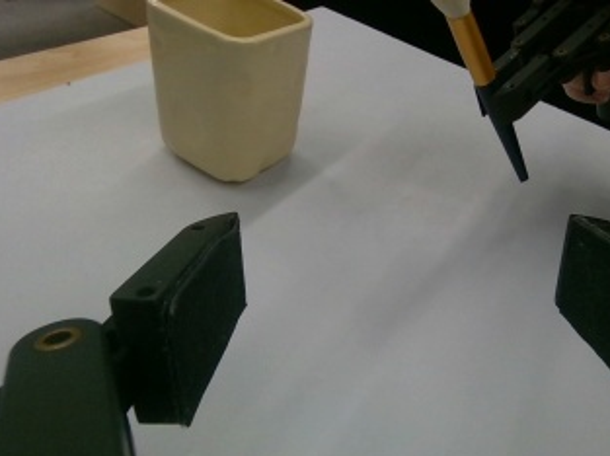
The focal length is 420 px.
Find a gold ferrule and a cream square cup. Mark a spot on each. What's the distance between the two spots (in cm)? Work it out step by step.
Gold ferrule: at (466, 34), depth ~ 20.9 cm
Cream square cup: at (228, 43), depth ~ 23.9 cm
Offset across the image ~ 12.7 cm
Depth offset = 23.9 - 20.9 = 3.0 cm
Total distance = sqrt(offset across the image**2 + depth offset**2) = sqrt(12.7**2 + 3.0**2) = 13.0 cm
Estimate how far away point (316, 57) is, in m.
0.493
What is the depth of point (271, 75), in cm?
26.9
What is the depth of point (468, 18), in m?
0.204
